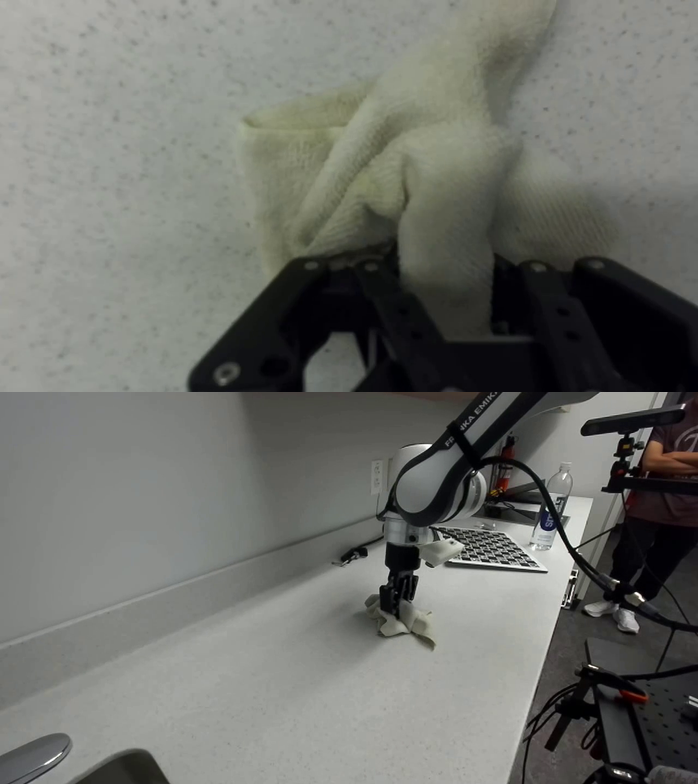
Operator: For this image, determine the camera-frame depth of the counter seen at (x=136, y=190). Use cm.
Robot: 14.8 cm
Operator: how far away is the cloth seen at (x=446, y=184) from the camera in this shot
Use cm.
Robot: 12.4 cm
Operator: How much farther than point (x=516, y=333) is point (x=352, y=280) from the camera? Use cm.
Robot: 2.8 cm
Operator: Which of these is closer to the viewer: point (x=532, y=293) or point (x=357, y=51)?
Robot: point (x=532, y=293)
